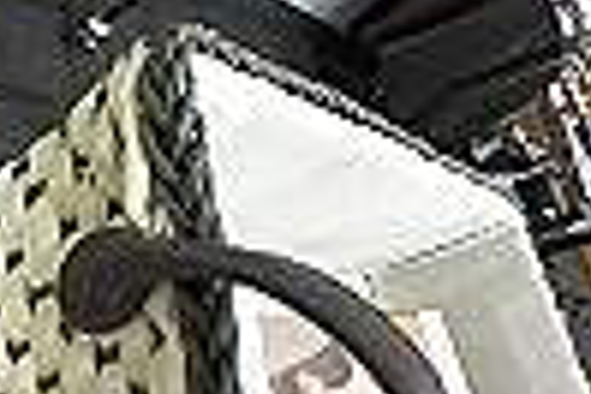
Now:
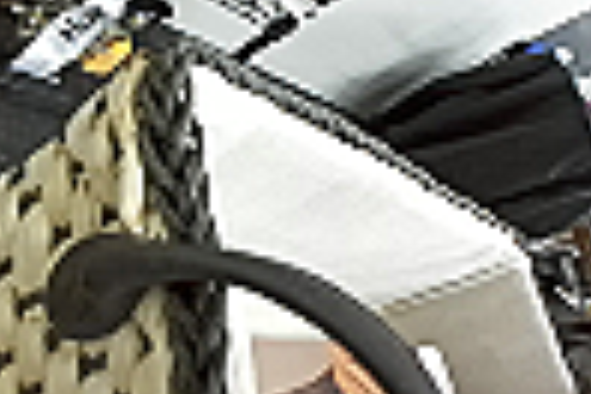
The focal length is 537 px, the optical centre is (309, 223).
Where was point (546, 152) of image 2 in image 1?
[509, 30]
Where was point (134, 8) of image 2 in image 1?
out of view
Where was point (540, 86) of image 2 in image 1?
out of view
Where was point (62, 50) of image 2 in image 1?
out of view
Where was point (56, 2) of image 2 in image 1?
out of view
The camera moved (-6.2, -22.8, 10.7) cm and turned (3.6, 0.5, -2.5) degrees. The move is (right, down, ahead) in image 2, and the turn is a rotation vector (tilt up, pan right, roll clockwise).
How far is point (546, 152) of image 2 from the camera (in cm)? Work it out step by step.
Same point in image 1: (509, 30)
Lens distortion: small
Corrected for the turn = (509, 30) rotated by (-3.6, -0.5, 2.5) degrees = (507, 76)
Disparity in y = 76 − 152 = -76 px
Pixels from centre = 76 − 223 = -147 px
Depth = (focal length × move down − pixels from centre × move ahead) / disparity = (537 × (-22.8) − (-147) × 10.7) / (-76) = (-12243.6 − (-1572.9)) / (-76) = -10670.7 / (-76) = 140.4 cm
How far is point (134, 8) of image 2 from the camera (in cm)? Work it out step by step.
Same point in image 1: out of view, so can't triangulate
Estimated depth ≈ 87.9 cm
